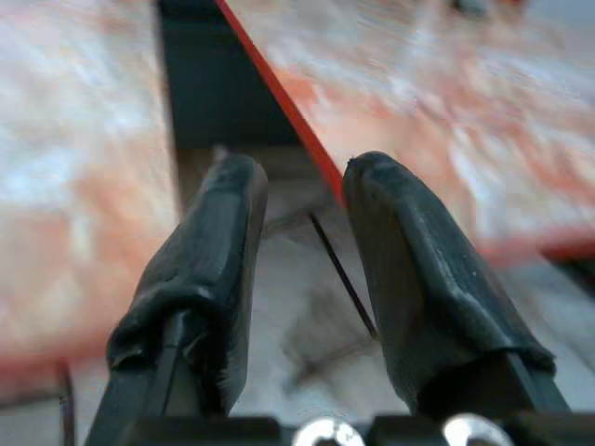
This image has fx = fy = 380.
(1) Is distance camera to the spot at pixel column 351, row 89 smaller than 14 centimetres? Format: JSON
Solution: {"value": false}
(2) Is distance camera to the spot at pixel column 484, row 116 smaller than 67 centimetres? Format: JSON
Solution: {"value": true}
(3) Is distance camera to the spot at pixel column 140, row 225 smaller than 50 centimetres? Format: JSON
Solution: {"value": true}
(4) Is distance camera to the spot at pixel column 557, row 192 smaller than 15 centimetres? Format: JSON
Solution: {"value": false}
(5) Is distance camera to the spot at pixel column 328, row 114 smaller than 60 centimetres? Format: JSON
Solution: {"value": true}
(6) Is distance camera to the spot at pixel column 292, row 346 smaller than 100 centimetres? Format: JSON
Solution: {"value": true}
